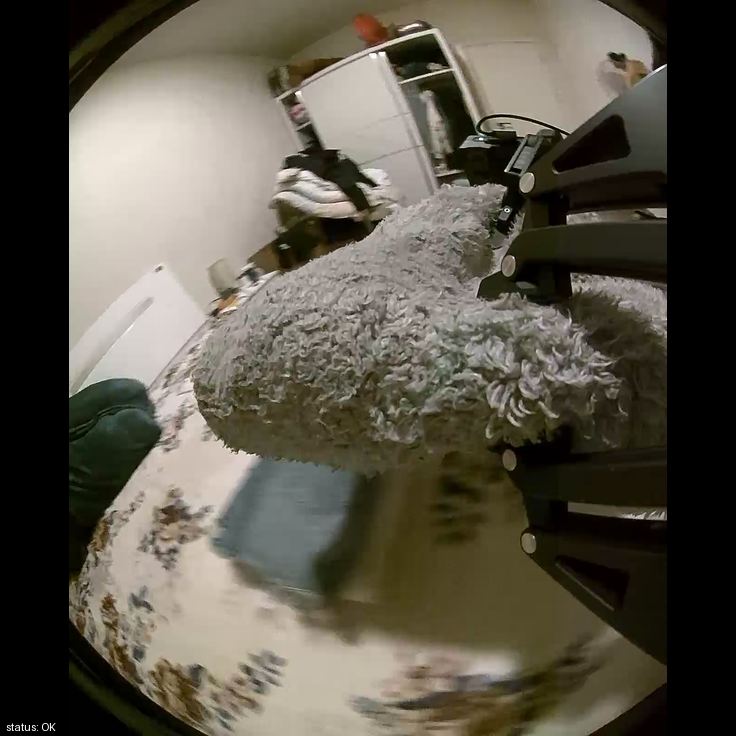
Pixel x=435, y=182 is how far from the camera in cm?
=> 212 cm
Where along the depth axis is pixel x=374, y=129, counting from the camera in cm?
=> 185 cm
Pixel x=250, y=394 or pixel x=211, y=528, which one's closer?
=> pixel x=250, y=394
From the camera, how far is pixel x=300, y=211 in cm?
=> 160 cm
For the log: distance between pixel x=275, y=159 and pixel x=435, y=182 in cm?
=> 145 cm
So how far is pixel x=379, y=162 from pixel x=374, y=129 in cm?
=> 35 cm
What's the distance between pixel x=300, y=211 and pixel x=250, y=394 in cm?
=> 188 cm
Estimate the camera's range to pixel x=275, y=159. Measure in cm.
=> 188 cm
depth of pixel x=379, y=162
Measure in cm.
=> 208 cm
